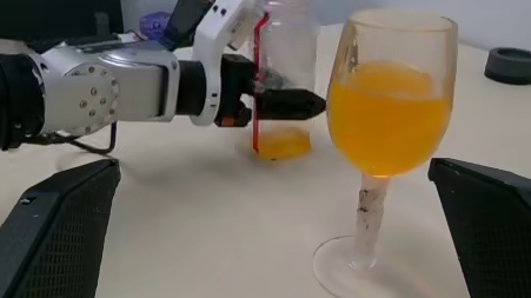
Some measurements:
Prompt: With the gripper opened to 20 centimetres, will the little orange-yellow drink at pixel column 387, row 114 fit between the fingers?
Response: yep

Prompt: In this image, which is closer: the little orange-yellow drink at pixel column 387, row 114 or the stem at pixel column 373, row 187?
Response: little orange-yellow drink

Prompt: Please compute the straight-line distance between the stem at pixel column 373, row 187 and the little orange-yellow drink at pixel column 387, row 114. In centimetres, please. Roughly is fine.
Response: 6

